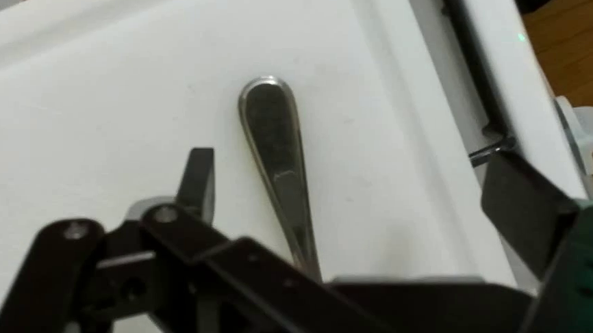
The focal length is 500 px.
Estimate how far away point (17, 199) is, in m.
0.198
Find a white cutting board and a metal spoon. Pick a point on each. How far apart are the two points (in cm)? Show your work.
White cutting board: pixel (28, 124), depth ≈ 19.6 cm
Metal spoon: pixel (268, 110), depth ≈ 19.1 cm
Offset in the image plane ≈ 9.4 cm
Depth offset = 19.6 - 19.1 = 0.5 cm
Total distance = √(offset in the image plane² + depth offset²) = √(9.4² + 0.5²) = 9.4 cm
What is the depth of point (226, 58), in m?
0.196
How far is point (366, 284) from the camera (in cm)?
9.5
